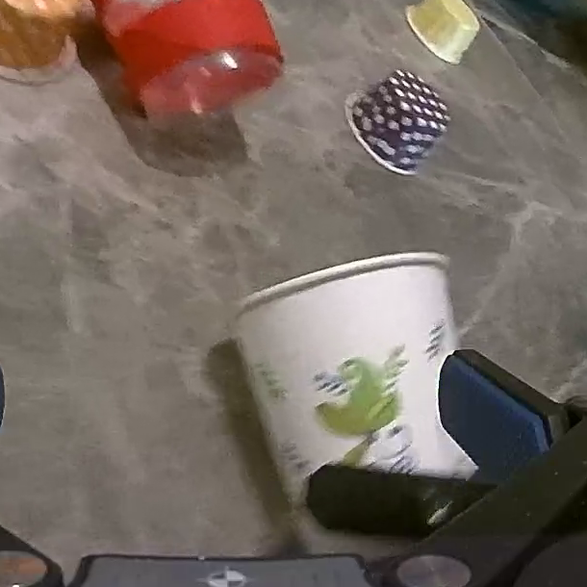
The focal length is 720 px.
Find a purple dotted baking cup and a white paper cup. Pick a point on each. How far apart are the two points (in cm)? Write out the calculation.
Purple dotted baking cup: pixel (398, 121), depth ≈ 32.9 cm
White paper cup: pixel (344, 351), depth ≈ 17.3 cm
Difference in the image plane ≈ 9.0 cm
Depth difference = 32.9 - 17.3 = 15.6 cm
Straight-line distance = sqrt(difference in the image plane^2 + depth difference^2) = sqrt(9.0^2 + 15.6^2) = 18.0 cm
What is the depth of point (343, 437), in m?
0.171
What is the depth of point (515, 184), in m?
0.407
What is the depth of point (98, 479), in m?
0.183
